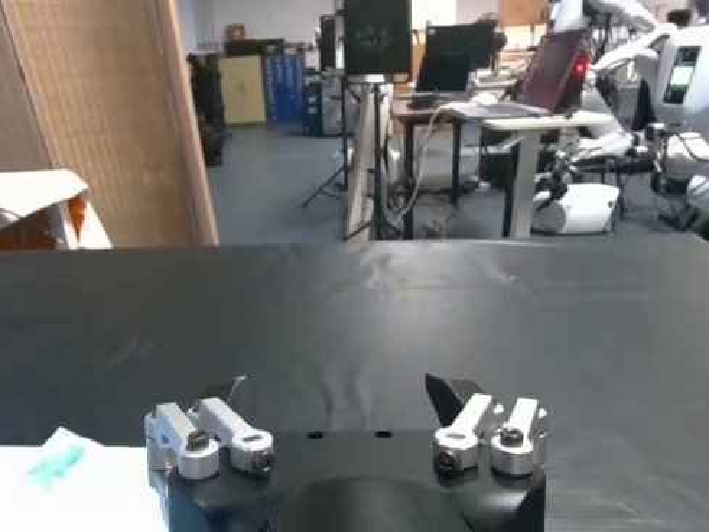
How far does pixel (384,152) lie from the point of view of this shot, in meters? Tell me briefly.
Answer: Its depth is about 2.315 m.
Measured from the camera, is pixel (558,87) farther than pixel (455,315)?
Answer: yes
Next, the distance between pixel (384,152) and pixel (455,315). Give it in meters. Tell me briefly.
Answer: roughly 1.961 m
How much further from the lens than pixel (442,320) is pixel (633,243), in meters? Tell me briefly.
Answer: 0.139 m behind.
What's the distance to pixel (607,440) from the camera position, in meters? Tell me briefly.
Answer: About 0.305 m.
